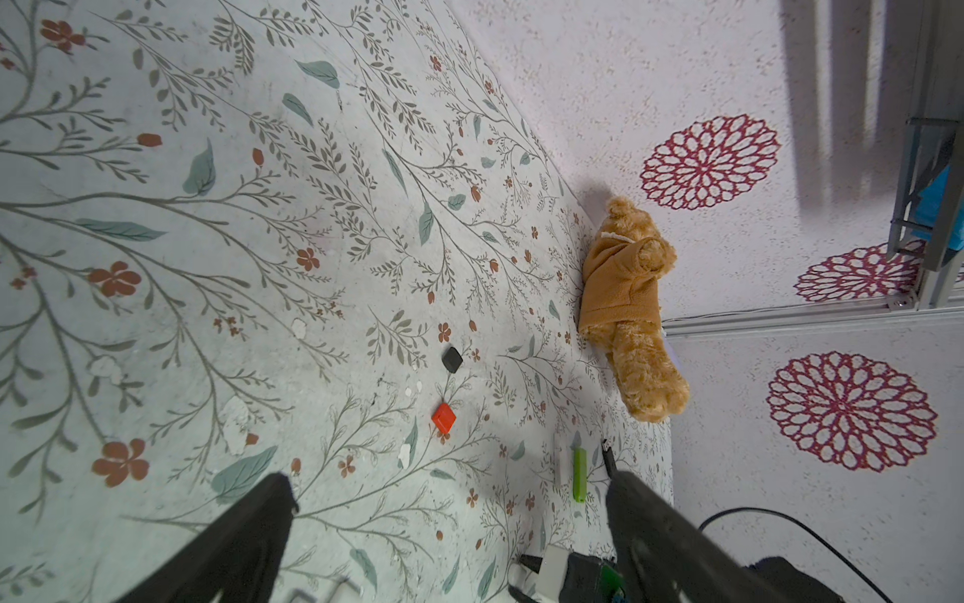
the green drive at pixel (579, 473) horizontal side vs hand	right
approach-axis distance from the fingertips to the green drive at pixel (579, 473)	22 centimetres
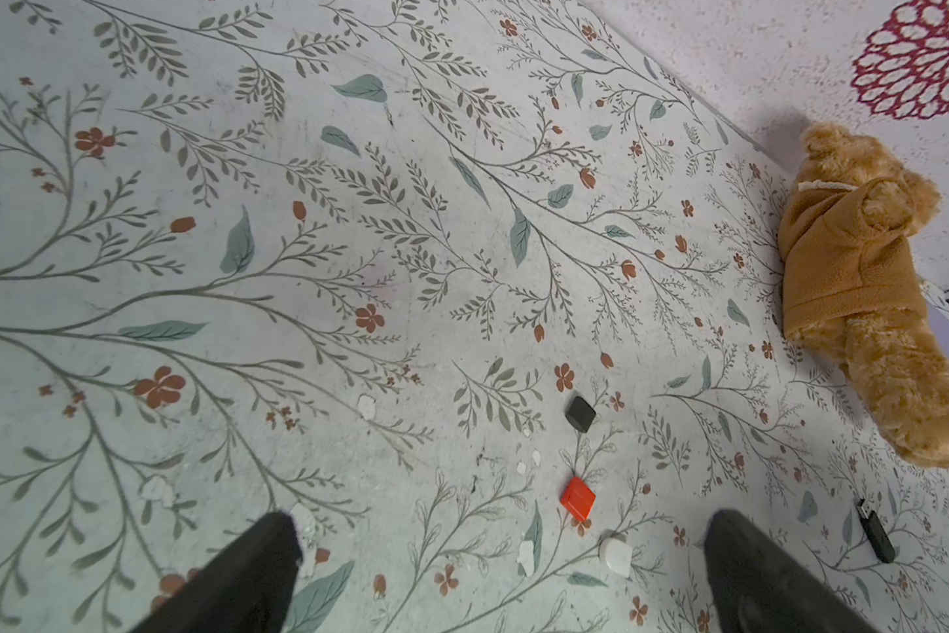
the white cap at pixel (616, 556) horizontal side vs hand	right
approach-axis distance from the fingertips to the black cap at pixel (580, 413)	15 centimetres
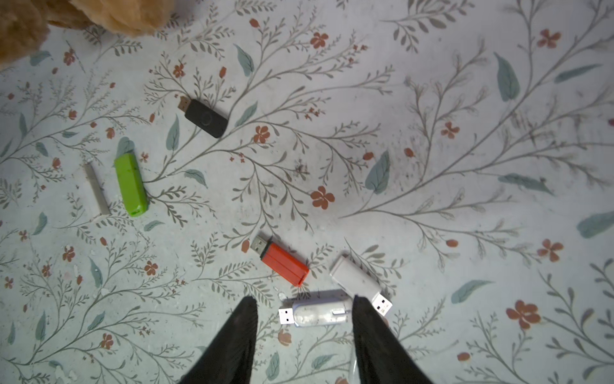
the white-bodied usb drive at pixel (355, 280) horizontal side vs hand	right
approach-axis distance from the fingertips to the white-bodied usb drive at pixel (355, 280)	6 centimetres
